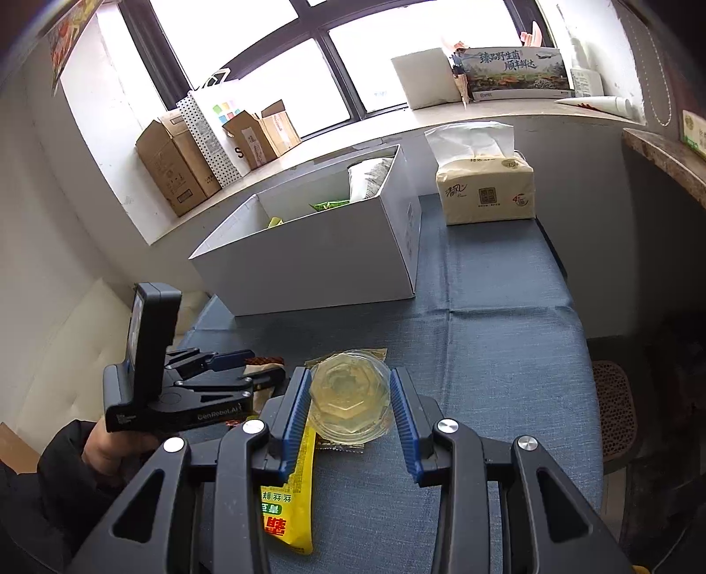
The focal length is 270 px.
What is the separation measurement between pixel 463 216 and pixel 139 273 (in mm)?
1308

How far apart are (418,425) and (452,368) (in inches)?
5.94

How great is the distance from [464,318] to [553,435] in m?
0.136

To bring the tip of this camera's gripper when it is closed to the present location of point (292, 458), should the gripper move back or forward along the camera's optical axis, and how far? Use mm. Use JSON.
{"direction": "back", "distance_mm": 58}

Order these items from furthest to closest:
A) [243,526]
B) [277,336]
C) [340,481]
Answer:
[277,336] → [340,481] → [243,526]

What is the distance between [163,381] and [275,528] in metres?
0.149

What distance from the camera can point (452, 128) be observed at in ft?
0.967

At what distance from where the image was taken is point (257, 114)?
0.875 metres

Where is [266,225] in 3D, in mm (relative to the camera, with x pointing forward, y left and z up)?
(496, 157, 155)

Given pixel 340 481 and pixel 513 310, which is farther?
pixel 513 310

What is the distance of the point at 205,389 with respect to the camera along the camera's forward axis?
197 mm

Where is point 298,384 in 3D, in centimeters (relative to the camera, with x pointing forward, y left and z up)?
(10.1, 1.9, -3.0)

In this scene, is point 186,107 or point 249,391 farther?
point 186,107

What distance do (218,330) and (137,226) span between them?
760 millimetres

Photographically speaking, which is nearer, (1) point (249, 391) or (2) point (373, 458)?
(2) point (373, 458)

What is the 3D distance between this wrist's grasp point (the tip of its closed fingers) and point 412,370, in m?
0.112

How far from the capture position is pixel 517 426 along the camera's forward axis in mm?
152

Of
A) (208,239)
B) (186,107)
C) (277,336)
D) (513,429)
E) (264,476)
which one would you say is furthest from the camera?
(186,107)

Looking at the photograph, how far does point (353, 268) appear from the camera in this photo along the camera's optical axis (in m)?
0.276

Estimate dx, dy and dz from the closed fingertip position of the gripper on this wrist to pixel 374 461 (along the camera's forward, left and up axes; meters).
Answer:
(0.051, -0.019, -0.080)

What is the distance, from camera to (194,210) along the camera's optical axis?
31.12 inches

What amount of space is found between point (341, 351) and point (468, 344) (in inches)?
4.91

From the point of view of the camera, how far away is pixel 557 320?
192 mm

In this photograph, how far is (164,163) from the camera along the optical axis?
28.68 inches

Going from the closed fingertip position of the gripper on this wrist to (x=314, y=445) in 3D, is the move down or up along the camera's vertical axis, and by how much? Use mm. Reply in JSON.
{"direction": "down", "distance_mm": 80}

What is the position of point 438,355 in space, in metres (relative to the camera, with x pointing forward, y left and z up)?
(0.226, -0.079, -0.043)

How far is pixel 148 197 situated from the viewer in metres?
0.789
